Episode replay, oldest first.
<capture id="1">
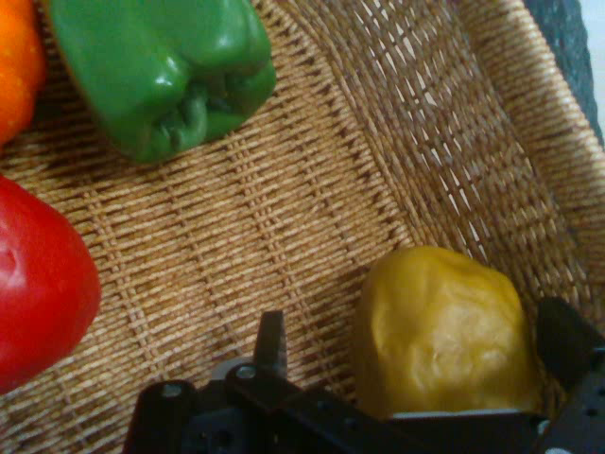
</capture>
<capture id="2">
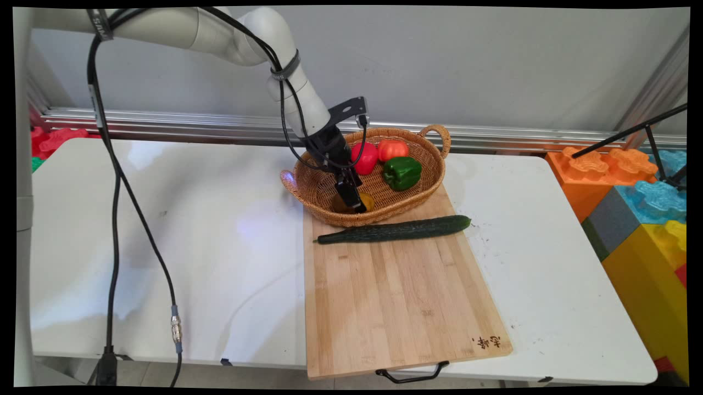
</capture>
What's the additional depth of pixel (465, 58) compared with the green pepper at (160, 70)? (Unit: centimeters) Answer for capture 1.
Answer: 3.4
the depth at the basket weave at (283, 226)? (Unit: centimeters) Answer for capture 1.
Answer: 23.2
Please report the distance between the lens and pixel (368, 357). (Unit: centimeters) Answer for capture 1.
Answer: 19.4
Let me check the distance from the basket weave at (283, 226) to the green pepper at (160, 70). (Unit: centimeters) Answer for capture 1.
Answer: 8.3
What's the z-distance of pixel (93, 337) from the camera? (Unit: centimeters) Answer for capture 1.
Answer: 21.3
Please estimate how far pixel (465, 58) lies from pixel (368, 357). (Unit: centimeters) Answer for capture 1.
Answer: 11.2
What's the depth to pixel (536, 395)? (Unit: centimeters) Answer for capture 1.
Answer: 18.3
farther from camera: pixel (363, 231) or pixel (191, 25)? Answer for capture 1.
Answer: pixel (363, 231)
